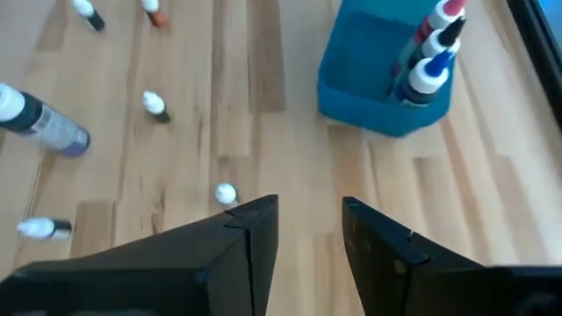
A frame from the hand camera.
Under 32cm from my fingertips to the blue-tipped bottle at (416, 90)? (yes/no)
Yes

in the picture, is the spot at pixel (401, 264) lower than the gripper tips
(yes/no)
Yes.

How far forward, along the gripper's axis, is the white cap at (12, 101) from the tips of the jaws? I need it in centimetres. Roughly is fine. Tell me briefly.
Estimated 13cm.

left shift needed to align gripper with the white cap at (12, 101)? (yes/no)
Yes

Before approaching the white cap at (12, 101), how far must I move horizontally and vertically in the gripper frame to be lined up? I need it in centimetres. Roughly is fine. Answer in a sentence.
It's 23cm to the left and 2cm up.

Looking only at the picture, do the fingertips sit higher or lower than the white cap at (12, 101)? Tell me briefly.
The fingertips are lower in the picture.

